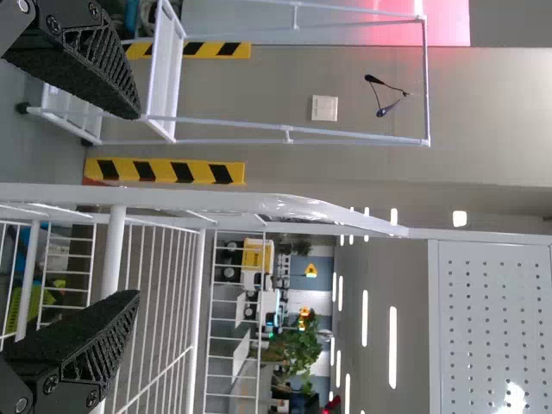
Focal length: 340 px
Pixel (147, 16) and pixel (445, 366): which is further from the camera?
Answer:
pixel (147, 16)
Estimate depth: pixel (69, 109). Answer in feet. Leave out the unit.
Answer:
4.6
Please report the distance between the lens and pixel (454, 143). Answer in feet. Leave out the unit.
Answer:
5.0
Depth reading at pixel (518, 335) (feet)? Leave out the unit.
Answer:
1.6
What depth does the camera see pixel (470, 53) at (feet)? Leave out the unit.
Answer:
5.3
What's the depth to pixel (306, 58) (feet)? Leave out the unit.
Answer:
5.5
